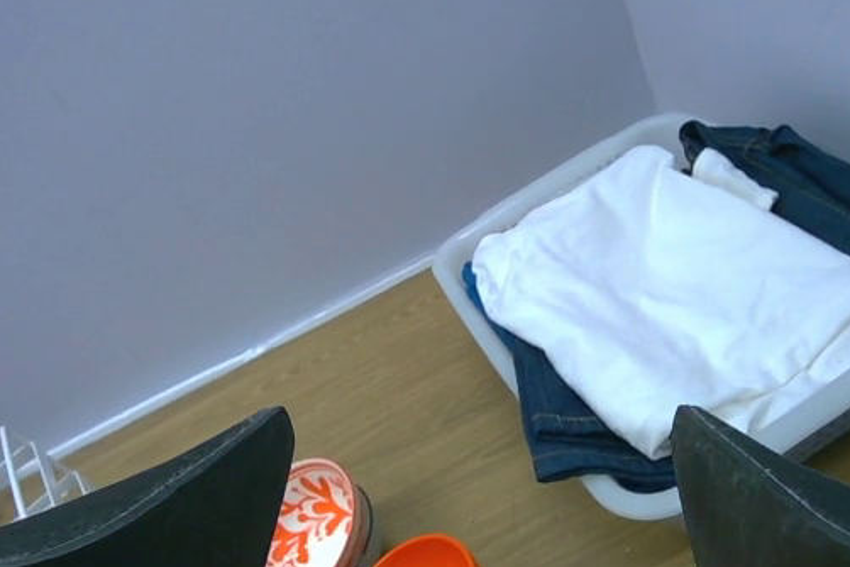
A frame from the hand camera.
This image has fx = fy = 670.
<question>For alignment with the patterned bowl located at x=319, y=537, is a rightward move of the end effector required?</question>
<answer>no</answer>
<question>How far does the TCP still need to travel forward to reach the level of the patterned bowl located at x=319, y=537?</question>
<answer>around 128mm</answer>
